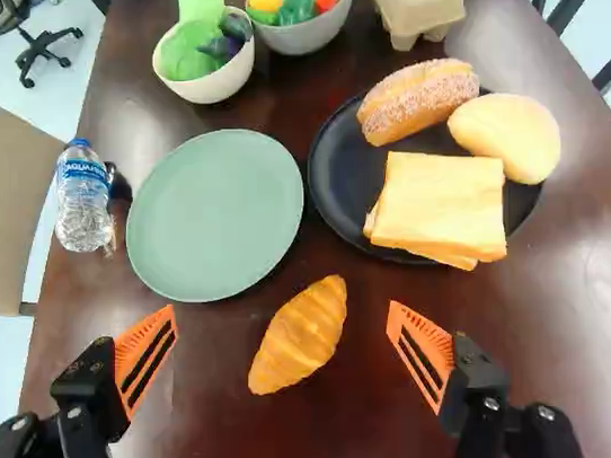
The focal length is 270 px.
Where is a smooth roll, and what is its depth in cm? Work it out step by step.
Location: (507, 137)
Edge pixels: (466, 101), (556, 163)
Size in the image = sqrt((556 - 466)^2 + (163 - 101)^2) = 109 px
Physical size ≈ 10.7 cm
Distance from the camera = focal length * physical size / size in the image = 270 * 10.7 / 109 = 26.5 cm
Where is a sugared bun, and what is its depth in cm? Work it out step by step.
Location: (416, 98)
Edge pixels: (404, 68), (429, 126)
Size in the image = sqrt((429 - 404)^2 + (126 - 68)^2) = 63 px
Physical size ≈ 7.1 cm
Distance from the camera = focal length * physical size / size in the image = 270 * 7.1 / 63 = 30.4 cm
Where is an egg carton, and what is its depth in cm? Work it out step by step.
Location: (418, 5)
Edge pixels: (378, 12), (465, 12)
Size in the image = 465 - 378 = 87 px
Physical size ≈ 11.6 cm
Distance from the camera = focal length * physical size / size in the image = 270 * 11.6 / 87 = 36.0 cm
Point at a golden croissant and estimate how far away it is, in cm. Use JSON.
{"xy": [299, 335], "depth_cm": 25.3}
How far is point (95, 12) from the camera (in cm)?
231.6
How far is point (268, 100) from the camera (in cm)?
42.4
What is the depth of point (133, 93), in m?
0.512
